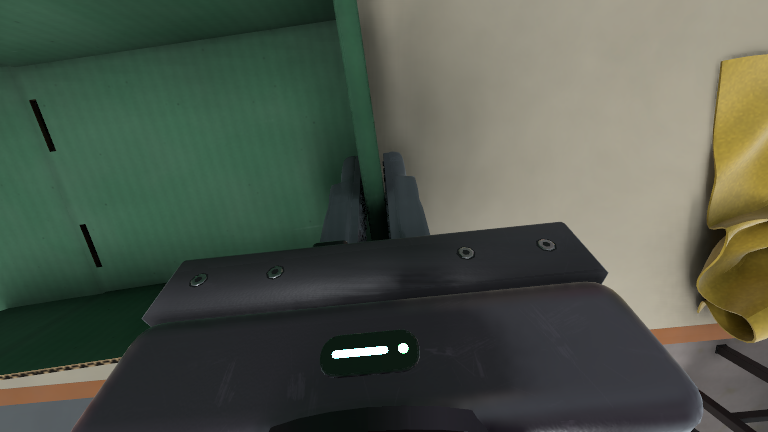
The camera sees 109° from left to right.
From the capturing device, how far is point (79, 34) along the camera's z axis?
0.152m

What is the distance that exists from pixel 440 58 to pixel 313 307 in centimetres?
18.6

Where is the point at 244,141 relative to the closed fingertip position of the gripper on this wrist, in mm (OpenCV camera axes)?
(-92, -25, 32)

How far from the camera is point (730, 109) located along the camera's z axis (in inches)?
7.79

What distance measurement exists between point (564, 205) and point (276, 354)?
22.8 cm

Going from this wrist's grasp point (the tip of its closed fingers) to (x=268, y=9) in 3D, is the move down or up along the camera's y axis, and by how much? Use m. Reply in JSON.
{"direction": "up", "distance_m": 0.089}

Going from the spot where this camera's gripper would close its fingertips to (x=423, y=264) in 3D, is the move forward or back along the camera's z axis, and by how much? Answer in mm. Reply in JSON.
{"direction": "back", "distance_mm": 91}

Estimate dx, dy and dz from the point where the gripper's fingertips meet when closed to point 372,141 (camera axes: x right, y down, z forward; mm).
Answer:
(1, -4, -45)

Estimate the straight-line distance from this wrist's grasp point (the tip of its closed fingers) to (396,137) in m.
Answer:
0.050

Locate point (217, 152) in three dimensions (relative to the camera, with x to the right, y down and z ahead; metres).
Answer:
(-0.117, -0.045, 0.194)

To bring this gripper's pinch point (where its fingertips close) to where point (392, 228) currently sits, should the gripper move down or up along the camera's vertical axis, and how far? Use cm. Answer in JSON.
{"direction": "down", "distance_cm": 3.2}

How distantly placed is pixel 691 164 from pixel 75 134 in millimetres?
443

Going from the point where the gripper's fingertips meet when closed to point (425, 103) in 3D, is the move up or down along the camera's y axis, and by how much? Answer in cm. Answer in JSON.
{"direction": "up", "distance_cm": 5.2}

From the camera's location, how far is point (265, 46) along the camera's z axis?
18.1 centimetres

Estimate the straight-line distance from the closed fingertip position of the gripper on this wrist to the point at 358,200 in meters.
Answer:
0.047

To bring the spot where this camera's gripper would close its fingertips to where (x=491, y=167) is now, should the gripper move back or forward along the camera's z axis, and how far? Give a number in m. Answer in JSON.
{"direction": "forward", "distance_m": 0.044}

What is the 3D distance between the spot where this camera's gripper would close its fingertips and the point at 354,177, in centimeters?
2.8

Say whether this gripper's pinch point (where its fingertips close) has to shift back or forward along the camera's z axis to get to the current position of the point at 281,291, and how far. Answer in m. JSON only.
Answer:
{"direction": "back", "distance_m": 0.093}

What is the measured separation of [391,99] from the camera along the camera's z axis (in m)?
0.193

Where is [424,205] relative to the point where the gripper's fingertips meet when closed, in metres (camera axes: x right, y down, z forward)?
(0.036, 0.019, 0.049)
